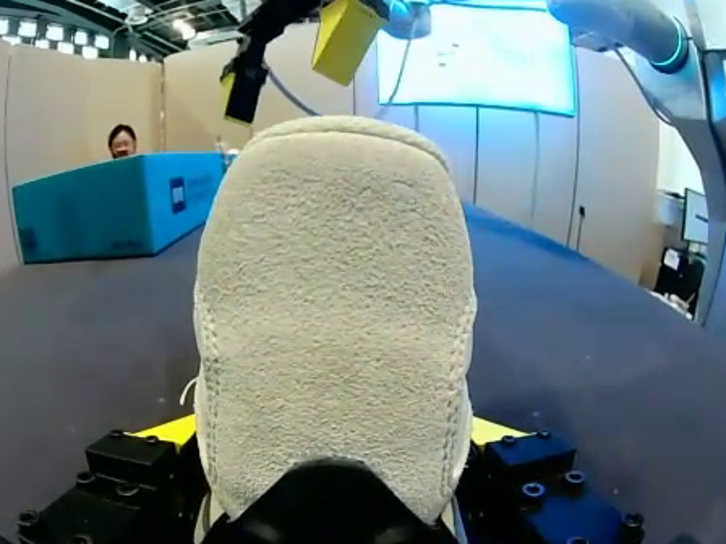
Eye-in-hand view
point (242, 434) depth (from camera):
2.5 inches.
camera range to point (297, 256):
2.7 inches.
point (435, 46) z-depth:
58.4 inches.
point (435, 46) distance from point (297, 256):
74.2 inches.
